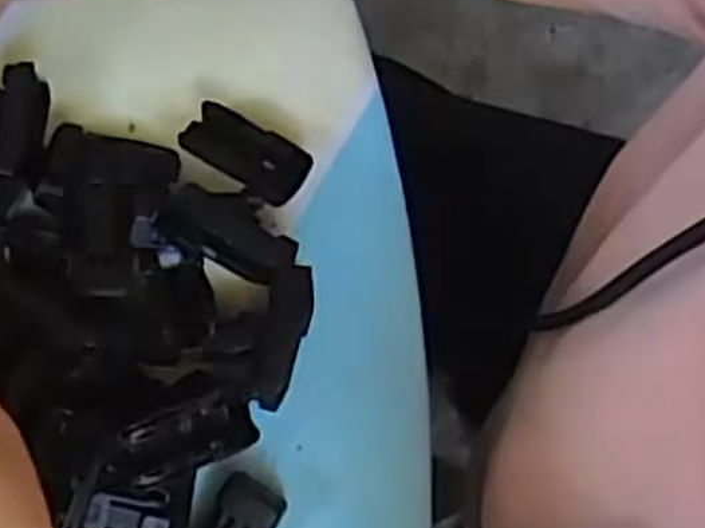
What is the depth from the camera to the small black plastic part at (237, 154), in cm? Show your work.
Edge pixels: (193, 122), (297, 192)
True size parallel to the image plane: about 4.5 cm
Size in the image = sqrt((297 - 193)^2 + (192 - 122)^2) = 125 px
Focal length: about 1020 px
Distance = focal length * true size / size in the image = 1020 * 4.5 / 125 = 36.7 cm
